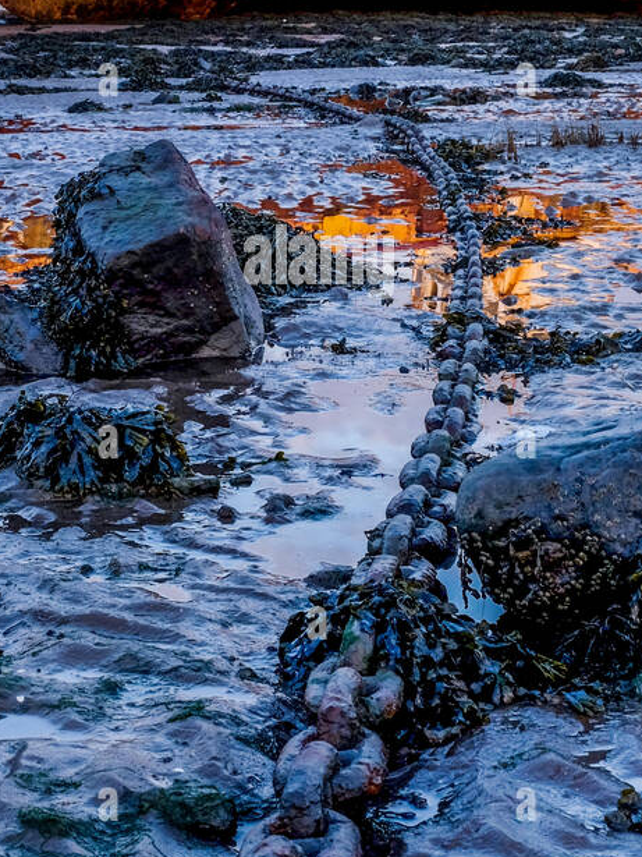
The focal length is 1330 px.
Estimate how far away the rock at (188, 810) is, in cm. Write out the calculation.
Opposite edges: (142, 794), (234, 831)
Real size ≈ 19.6 cm
Apparent size = √((234 - 142)² + (831 - 794)²) = 99 px
Distance = focal length · real size / apparent size = 1330 · 19.6 / 99 = 263.3 cm
